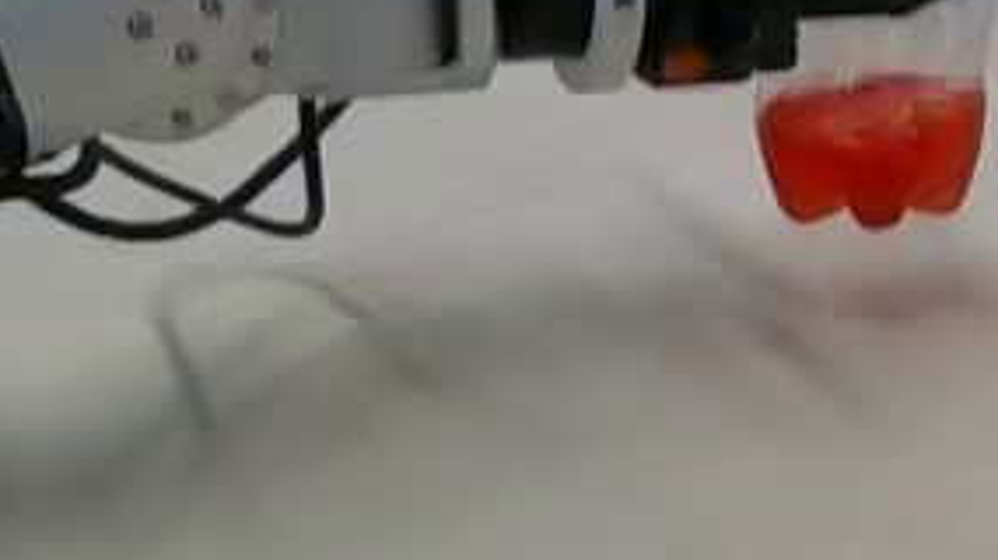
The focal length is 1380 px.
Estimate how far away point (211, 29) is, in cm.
30.9
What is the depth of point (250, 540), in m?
0.321
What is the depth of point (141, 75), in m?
0.306
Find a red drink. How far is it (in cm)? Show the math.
Pixel: (880, 152)
Opposite edges: (765, 152), (978, 152)
Span in pixels = 978 − 765 = 213 px
True span ≈ 6.3 cm
Distance = focal length × true span ÷ span in pixels = 1380 × 6.3 ÷ 213 = 40.8 cm
